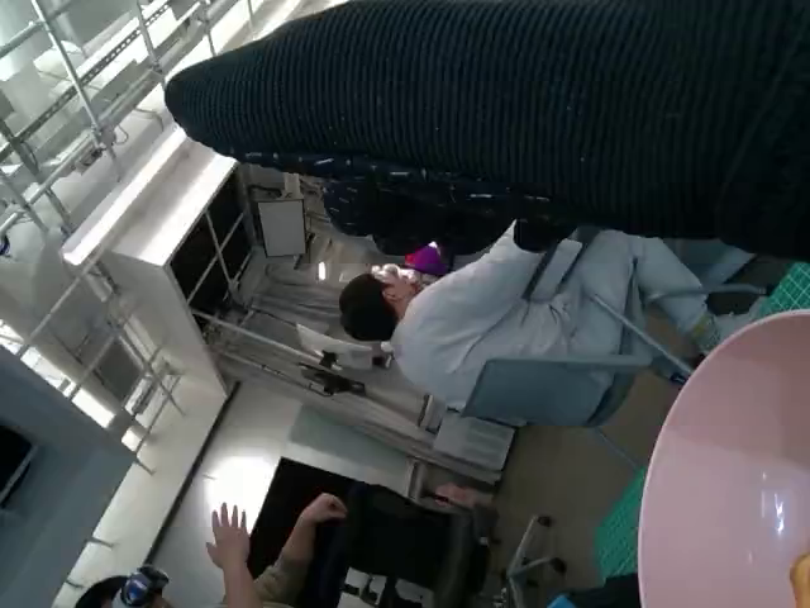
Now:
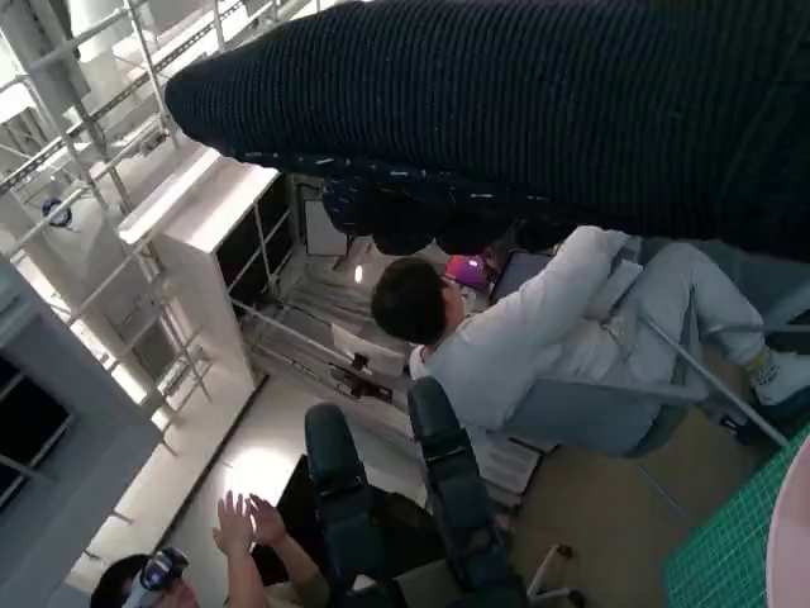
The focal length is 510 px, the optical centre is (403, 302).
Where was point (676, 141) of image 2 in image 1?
on the gripper
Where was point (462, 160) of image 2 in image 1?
on the gripper
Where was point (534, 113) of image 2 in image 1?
on the gripper
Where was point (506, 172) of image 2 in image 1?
on the gripper
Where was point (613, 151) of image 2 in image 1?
on the gripper
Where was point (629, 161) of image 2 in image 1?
on the gripper
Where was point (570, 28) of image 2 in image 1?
on the gripper
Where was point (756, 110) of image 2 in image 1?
on the gripper
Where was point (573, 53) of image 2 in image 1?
on the gripper
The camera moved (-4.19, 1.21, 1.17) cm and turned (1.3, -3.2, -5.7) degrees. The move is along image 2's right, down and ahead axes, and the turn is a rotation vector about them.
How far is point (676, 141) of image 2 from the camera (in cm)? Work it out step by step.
Same point in image 1: it moves with the camera, so can't triangulate
Depth by eye ≈ 6.2 cm
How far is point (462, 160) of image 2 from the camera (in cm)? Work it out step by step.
Same point in image 1: it moves with the camera, so can't triangulate
Depth by eye ≈ 7.3 cm
